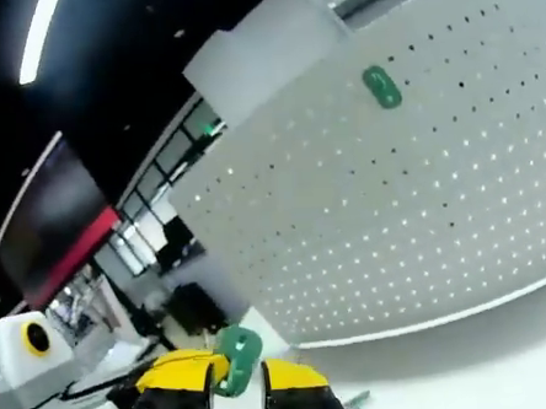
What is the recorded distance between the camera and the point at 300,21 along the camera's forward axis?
2255 mm

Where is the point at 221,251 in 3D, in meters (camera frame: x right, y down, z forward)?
(-0.080, 0.074, 0.402)

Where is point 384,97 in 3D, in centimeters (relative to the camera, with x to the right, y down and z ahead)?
(10.9, -10.5, 22.2)

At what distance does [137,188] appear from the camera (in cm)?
496.9

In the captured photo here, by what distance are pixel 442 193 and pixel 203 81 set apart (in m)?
3.09

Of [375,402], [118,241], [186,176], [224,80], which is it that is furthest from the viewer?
[118,241]

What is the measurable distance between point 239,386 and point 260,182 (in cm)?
24.7

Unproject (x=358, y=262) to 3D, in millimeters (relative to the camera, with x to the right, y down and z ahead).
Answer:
(110, 70, 314)

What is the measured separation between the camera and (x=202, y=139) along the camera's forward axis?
13.185ft

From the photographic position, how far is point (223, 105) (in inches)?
111.56

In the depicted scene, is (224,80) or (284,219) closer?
(284,219)

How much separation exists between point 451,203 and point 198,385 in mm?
281

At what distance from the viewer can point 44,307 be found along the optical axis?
59.4 centimetres

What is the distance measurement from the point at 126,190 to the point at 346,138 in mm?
5647

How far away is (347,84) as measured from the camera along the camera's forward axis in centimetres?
23.0

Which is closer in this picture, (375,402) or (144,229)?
(375,402)

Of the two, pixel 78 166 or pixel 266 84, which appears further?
pixel 266 84

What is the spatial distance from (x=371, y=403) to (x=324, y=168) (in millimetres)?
303

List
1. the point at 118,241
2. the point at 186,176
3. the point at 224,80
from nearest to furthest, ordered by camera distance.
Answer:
the point at 186,176, the point at 224,80, the point at 118,241

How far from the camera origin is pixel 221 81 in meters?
2.72

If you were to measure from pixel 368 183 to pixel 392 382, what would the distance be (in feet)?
0.85

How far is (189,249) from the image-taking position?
2.87 m

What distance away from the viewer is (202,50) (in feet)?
8.64
